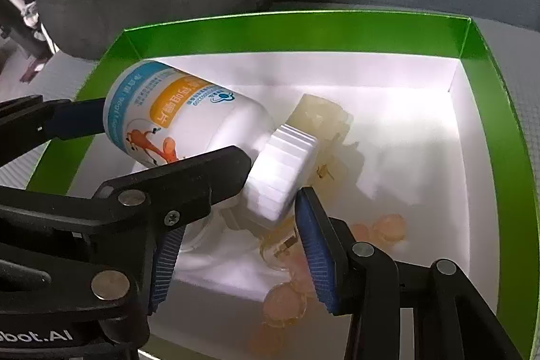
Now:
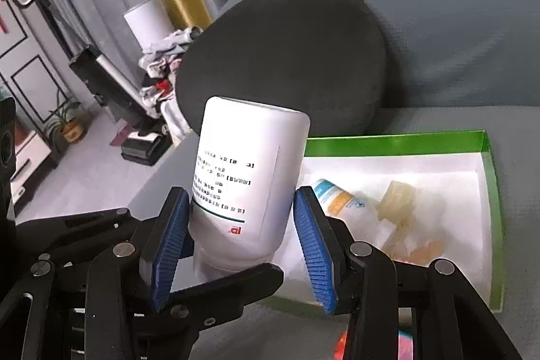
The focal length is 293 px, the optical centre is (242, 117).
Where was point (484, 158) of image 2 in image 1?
[469, 70]
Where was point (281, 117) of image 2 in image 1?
moved
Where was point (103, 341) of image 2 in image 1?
on the gripper
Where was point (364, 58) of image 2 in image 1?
out of view
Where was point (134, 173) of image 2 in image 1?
hidden
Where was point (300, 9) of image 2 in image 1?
out of view
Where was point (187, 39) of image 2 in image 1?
out of view
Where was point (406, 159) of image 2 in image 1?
[329, 59]
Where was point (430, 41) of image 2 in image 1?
out of view
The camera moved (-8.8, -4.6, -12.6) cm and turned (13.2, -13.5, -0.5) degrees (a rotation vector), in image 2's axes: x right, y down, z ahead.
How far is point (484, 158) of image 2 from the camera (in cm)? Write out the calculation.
In image 1: (469, 70)
Lens distortion: too large to triangulate
Depth ≈ 23.6 cm
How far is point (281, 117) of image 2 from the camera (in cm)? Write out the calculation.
In image 1: it moved, so can't triangulate
Depth ≈ 9.7 cm
